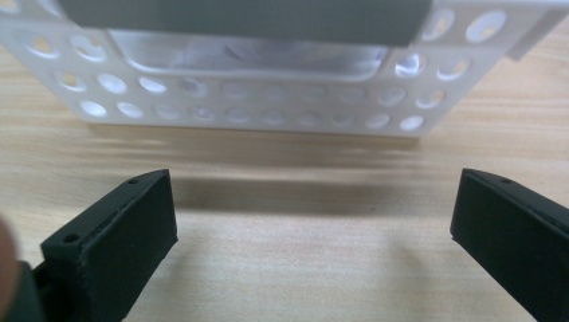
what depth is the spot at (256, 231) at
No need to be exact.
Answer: About 11 cm.
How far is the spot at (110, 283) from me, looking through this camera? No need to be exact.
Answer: About 6 cm.
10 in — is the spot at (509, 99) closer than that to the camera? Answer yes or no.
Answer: Yes.
